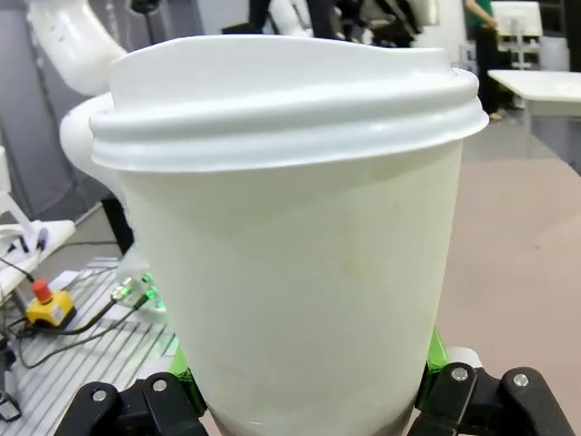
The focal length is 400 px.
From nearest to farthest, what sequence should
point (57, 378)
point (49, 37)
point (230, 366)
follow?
1. point (230, 366)
2. point (49, 37)
3. point (57, 378)

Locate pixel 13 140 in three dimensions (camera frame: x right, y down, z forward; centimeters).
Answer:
(-229.6, -64.1, 275.2)

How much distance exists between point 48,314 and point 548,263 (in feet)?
2.792

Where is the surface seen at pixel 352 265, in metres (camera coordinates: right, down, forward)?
(0.010, 0.008, 0.066)

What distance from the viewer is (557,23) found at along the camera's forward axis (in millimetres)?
4385

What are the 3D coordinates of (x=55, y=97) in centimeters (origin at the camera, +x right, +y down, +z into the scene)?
(-212.7, -109.5, 311.6)

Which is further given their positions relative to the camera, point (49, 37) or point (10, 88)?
point (10, 88)

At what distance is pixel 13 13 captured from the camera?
2.565m

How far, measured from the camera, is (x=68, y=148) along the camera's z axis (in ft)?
1.816

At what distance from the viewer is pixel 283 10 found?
71.75 inches

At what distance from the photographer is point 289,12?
182.6cm

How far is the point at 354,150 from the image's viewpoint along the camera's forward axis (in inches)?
2.17

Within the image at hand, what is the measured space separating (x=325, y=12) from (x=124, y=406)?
337 mm

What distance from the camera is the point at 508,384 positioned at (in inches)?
3.33

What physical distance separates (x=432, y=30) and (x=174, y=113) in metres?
6.466

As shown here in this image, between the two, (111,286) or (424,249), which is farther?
(111,286)

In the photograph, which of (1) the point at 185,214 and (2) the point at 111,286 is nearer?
(1) the point at 185,214

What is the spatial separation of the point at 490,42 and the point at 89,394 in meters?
4.378

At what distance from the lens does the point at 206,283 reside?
0.070 metres

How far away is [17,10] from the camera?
2.591 m

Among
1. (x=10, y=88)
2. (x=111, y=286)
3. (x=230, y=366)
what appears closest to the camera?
(x=230, y=366)

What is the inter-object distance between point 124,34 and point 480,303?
4.610 meters
